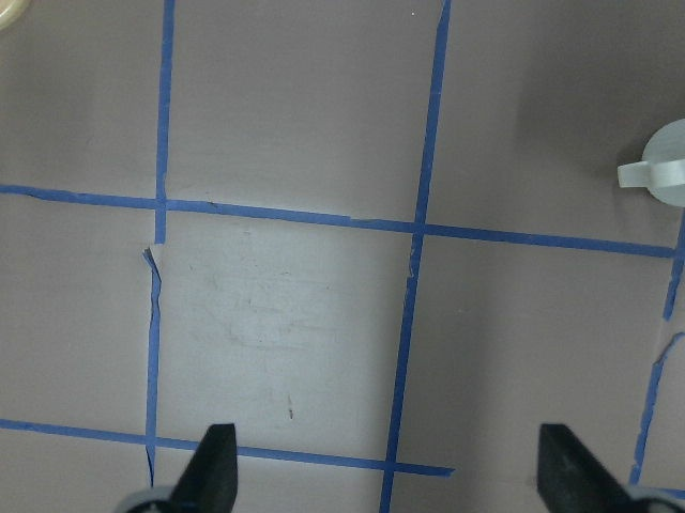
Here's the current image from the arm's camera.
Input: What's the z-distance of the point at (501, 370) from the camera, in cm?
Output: It's about 47.4 cm away.
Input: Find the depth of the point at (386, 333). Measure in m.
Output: Close to 0.472 m.
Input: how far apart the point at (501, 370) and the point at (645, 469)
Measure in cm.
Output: Roughly 17.8 cm.
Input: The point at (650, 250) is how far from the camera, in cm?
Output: Roughly 45.3 cm from the viewpoint.
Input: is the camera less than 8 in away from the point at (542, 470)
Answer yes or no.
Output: Yes
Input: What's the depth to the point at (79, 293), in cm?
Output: Looks like 47.6 cm.
